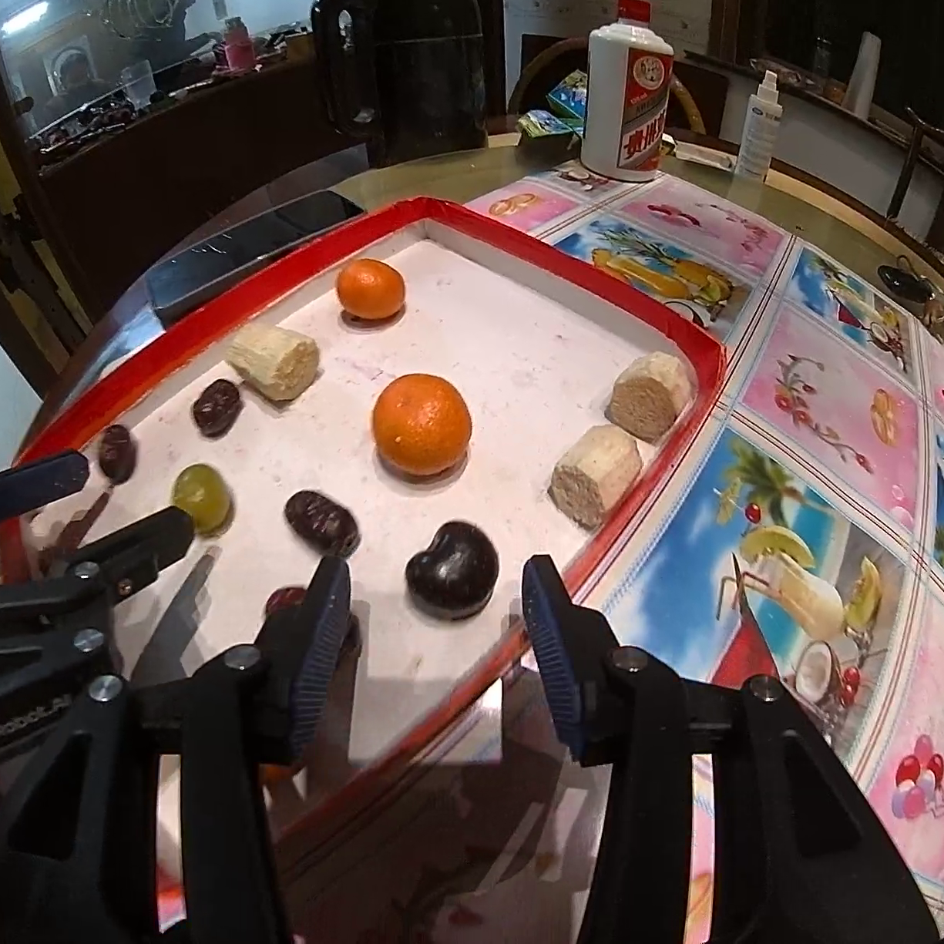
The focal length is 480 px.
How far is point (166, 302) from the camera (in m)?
0.264
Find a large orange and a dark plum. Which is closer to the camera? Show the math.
Large orange: at (421, 424), depth: about 15.8 cm
Dark plum: at (452, 569), depth: about 13.7 cm
Comparison: 13.7 < 15.8
Answer: dark plum
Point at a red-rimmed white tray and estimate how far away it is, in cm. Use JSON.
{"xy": [562, 259], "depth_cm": 22.0}
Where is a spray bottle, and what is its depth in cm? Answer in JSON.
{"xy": [763, 128], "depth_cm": 36.7}
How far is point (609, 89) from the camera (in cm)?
29.6
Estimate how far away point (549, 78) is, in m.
1.324
